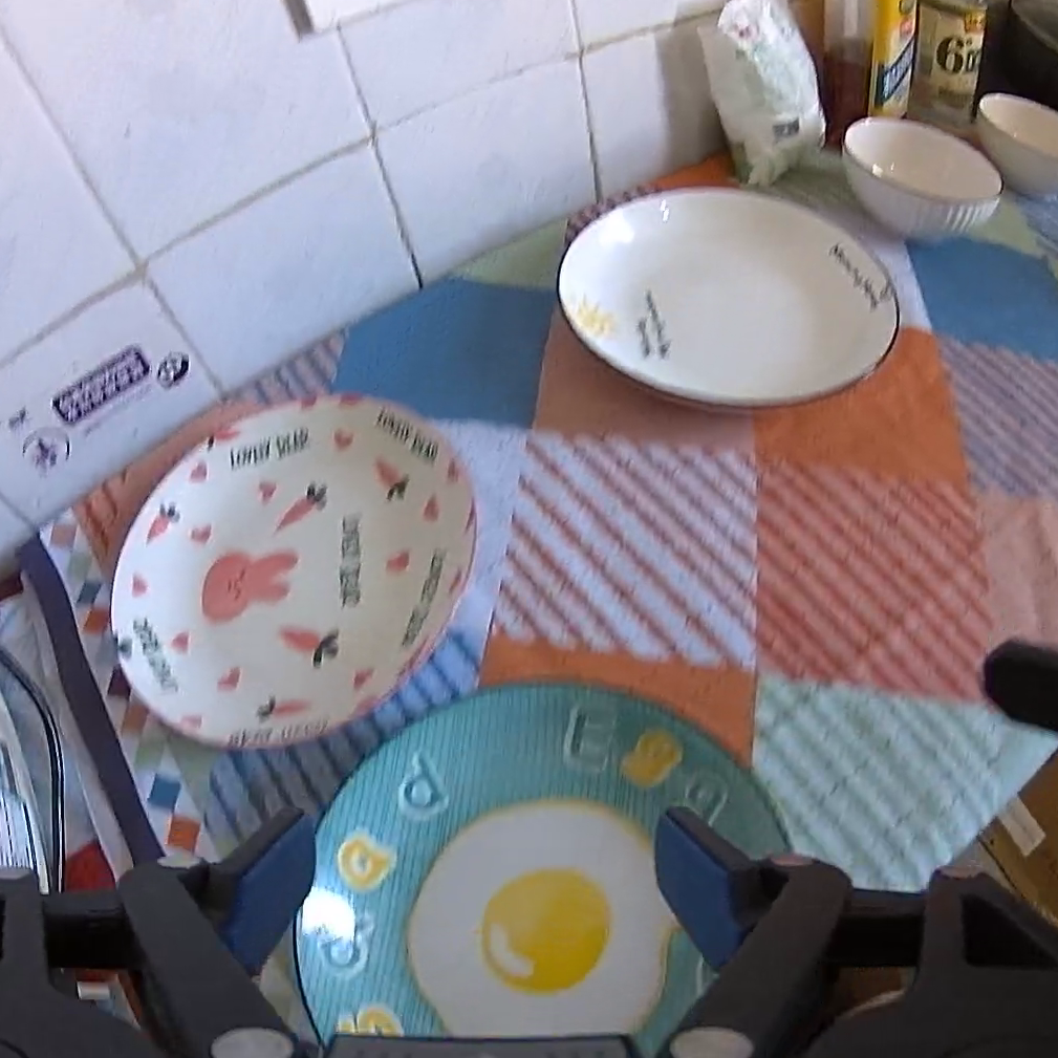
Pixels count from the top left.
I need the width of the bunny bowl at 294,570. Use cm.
20 cm
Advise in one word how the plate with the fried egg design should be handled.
Carefully
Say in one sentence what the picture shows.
The picture shows a robot gripper over patterned dishes on a multicolored checked cloth next to a tiled wall.
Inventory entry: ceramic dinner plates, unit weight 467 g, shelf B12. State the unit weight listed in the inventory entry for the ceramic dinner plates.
467 g
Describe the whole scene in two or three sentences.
Three decorated plates sit on a colorful patchwork tablecloth beside a white tiled wall. Two white bowls, a crumpled white packet and some bottles or jars stand toward the back. Dark gripper fingers with blue pads reach in from the bottom edge.
